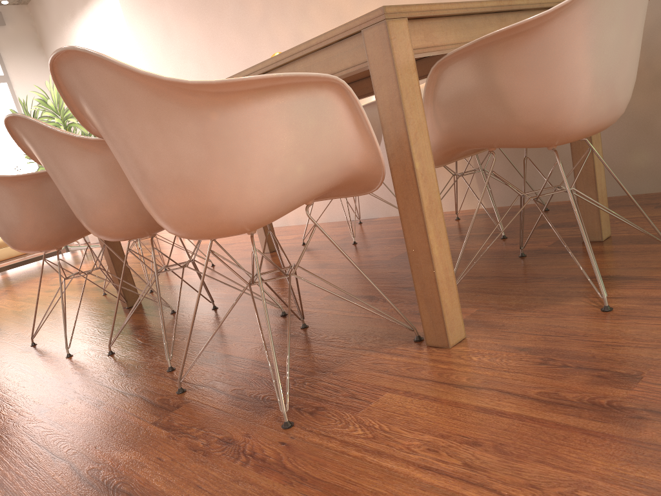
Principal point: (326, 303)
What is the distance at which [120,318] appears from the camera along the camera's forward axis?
275cm

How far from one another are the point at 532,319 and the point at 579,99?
553 millimetres

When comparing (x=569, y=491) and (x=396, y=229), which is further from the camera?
(x=396, y=229)

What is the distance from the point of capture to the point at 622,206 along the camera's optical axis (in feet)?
8.09

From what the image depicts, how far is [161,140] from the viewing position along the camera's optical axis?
1.16 meters

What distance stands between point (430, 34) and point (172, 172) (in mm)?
699

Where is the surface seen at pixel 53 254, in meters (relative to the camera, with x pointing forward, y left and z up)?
(6.02, 2.88, 0.52)

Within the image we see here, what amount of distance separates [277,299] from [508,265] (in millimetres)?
915

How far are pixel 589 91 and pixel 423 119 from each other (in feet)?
1.37

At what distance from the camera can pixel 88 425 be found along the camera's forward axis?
5.04 ft

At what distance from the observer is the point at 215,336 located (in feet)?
6.77

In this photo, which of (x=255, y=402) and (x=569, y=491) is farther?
(x=255, y=402)

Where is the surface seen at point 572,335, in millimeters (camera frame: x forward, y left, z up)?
(1349, -584, -76)

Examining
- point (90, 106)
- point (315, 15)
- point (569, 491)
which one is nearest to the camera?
point (569, 491)

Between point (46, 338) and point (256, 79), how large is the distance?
2.12m

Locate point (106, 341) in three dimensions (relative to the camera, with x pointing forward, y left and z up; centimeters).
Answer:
(238, 92, -16)

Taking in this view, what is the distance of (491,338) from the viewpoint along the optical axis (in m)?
1.45

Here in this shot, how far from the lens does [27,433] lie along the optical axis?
1591 mm

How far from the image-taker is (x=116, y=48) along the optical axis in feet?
22.5

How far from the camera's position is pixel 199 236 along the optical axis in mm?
1320

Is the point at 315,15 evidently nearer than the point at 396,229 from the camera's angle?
No

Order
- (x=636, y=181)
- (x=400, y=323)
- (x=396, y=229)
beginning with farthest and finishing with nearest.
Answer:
(x=396, y=229)
(x=636, y=181)
(x=400, y=323)

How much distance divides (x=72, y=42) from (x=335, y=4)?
5.66 meters
